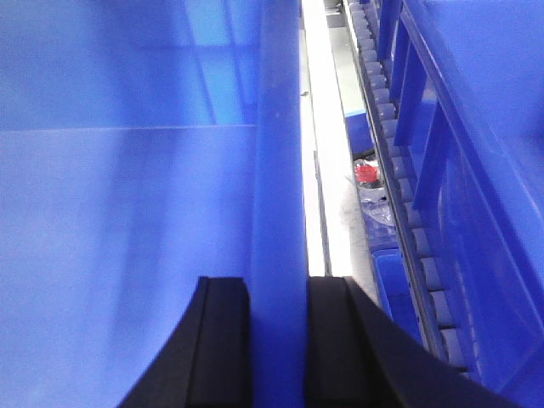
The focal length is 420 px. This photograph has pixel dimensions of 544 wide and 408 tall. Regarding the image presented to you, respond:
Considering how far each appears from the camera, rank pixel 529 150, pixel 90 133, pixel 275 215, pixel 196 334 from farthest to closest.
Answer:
1. pixel 529 150
2. pixel 90 133
3. pixel 275 215
4. pixel 196 334

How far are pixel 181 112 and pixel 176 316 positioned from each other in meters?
0.156

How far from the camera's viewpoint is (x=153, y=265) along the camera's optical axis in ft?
0.952

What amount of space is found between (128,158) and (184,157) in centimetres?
4.5

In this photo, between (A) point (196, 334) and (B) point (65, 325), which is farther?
(B) point (65, 325)

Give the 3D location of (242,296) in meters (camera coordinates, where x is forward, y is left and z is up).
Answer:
(0.098, 0.007, -0.025)

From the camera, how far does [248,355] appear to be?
0.087 m

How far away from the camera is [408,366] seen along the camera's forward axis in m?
0.074

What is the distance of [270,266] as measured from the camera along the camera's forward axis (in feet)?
0.368

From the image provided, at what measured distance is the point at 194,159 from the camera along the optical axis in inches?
12.89

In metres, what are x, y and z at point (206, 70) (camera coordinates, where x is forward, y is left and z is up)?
(0.294, 0.045, 0.085)

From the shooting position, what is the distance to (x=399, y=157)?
495 millimetres

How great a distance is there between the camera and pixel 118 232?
0.994 ft

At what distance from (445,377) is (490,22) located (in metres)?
0.433

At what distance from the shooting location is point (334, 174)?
0.426m

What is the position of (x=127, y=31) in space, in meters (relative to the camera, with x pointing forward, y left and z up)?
(0.262, 0.091, 0.100)

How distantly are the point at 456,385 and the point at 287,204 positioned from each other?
7.5 centimetres

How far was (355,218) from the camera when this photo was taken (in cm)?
39.4

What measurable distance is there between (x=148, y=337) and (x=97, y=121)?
17.9 centimetres

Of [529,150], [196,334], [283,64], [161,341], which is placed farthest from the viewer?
[529,150]

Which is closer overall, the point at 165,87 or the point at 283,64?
the point at 283,64

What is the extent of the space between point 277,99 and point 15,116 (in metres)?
0.269

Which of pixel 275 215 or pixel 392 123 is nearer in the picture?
pixel 275 215
